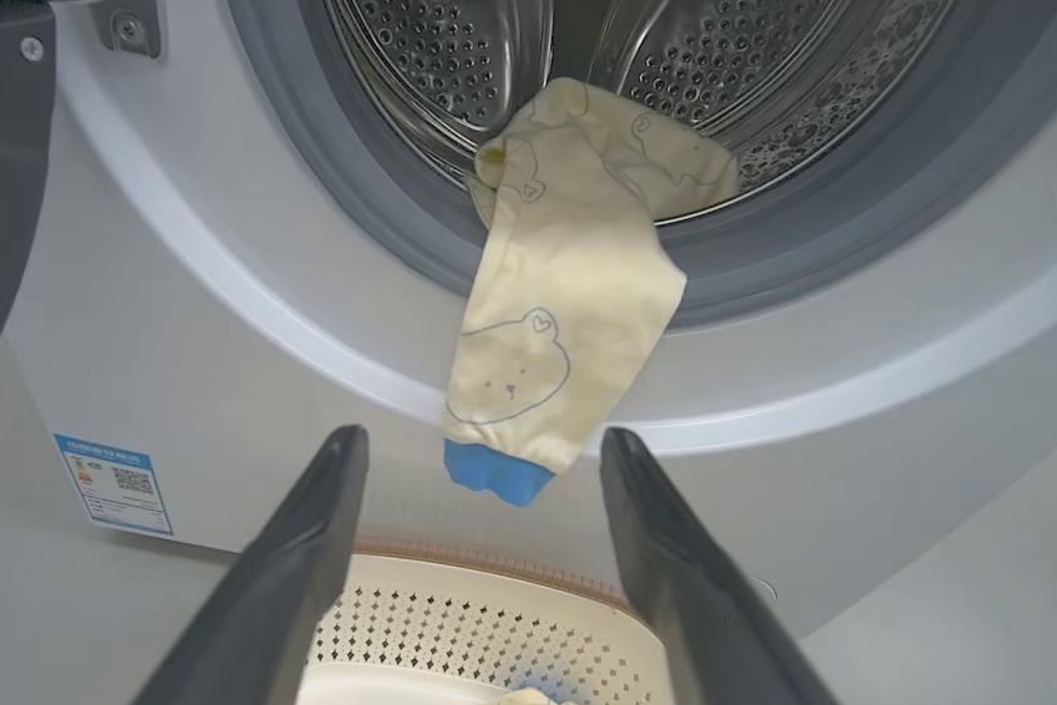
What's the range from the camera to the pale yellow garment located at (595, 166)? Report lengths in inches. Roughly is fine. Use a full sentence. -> The depth of the pale yellow garment located at (595, 166) is 14 in.
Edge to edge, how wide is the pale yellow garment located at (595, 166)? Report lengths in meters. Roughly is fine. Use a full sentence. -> The real width of the pale yellow garment located at (595, 166) is roughly 0.10 m.
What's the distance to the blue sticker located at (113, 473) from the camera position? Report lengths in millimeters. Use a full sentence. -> Along the camera's viewing axis, the blue sticker located at (113, 473) is 402 mm out.
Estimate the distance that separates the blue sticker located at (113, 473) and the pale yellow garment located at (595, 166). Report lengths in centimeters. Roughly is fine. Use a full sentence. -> The distance from the blue sticker located at (113, 473) to the pale yellow garment located at (595, 166) is 37 cm.
